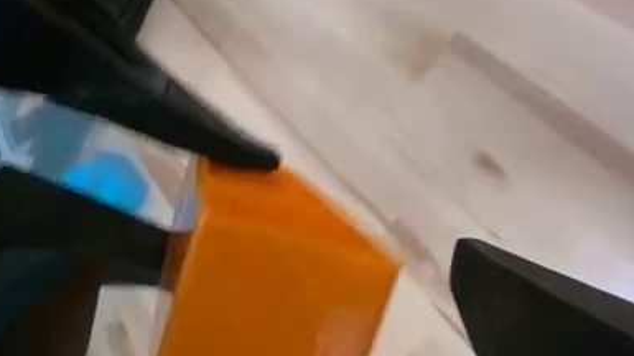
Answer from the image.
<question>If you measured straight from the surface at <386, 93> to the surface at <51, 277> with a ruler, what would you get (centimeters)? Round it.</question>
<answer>30</answer>
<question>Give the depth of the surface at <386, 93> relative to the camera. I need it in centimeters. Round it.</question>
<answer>36</answer>
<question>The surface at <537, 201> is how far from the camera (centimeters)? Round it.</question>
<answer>30</answer>
